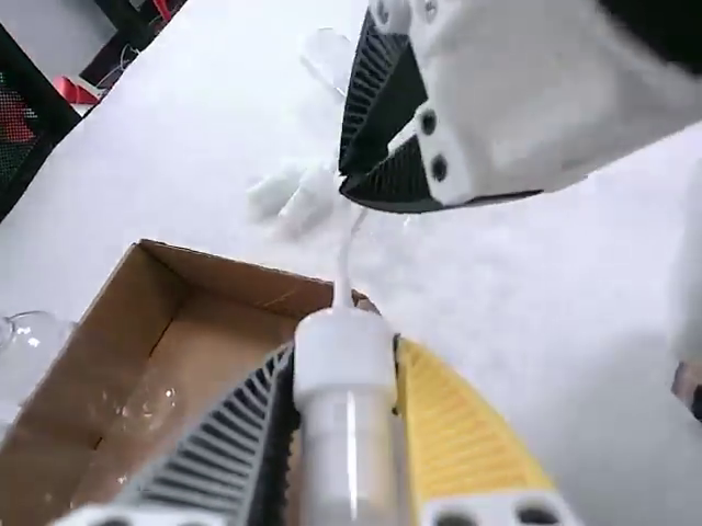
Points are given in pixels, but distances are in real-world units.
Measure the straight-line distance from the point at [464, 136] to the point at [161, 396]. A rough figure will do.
24 cm

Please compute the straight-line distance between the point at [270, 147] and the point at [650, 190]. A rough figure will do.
24 cm

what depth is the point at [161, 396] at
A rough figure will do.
27 cm

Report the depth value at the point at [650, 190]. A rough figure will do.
25 cm

